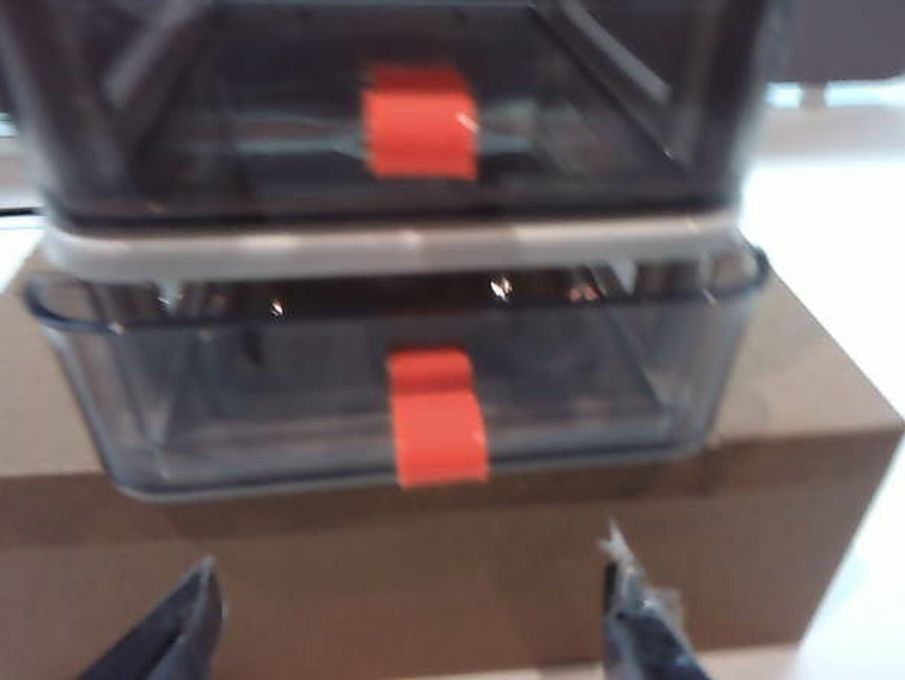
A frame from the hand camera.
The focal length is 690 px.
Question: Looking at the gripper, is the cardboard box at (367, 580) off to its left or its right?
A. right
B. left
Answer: B

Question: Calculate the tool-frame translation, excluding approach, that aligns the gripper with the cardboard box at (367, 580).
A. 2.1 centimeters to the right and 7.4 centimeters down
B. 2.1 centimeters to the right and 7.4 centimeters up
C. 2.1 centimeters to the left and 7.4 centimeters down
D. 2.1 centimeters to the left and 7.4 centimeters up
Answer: C

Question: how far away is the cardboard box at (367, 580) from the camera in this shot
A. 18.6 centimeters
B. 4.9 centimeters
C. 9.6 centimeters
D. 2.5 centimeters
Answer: A

